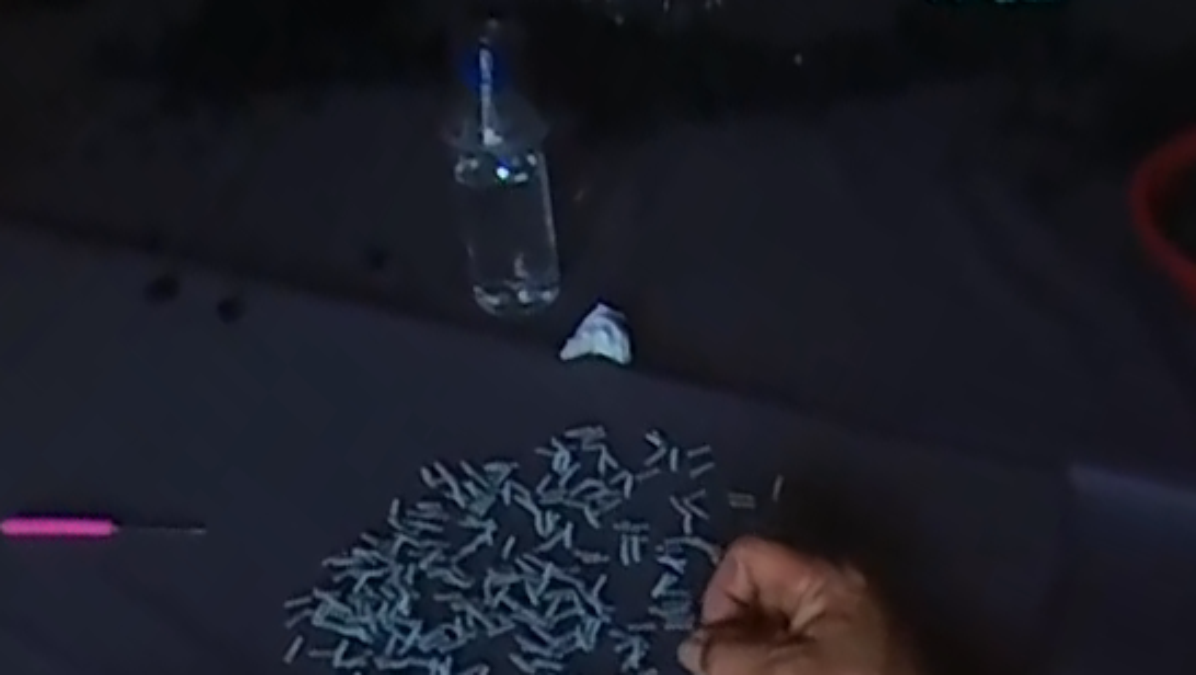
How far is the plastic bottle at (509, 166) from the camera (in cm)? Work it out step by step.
Edge pixels: (486, 21), (529, 313)
Physical size ≈ 18.7 cm
Size in pixels = √((529 - 486)² + (313 - 21)²) = 295 px
Focal length ≈ 1270 px
Distance from the camera = focal length · physical size / size in pixels = 1270 · 18.7 / 295 = 80.5 cm
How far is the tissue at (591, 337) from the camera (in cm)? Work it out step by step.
Edge pixels: (558, 354), (632, 354)
Physical size ≈ 4.4 cm
Size in pixels = 632 - 558 = 74 px
Distance from the camera = focal length · physical size / size in pixels = 1270 · 4.4 / 74 = 75.5 cm
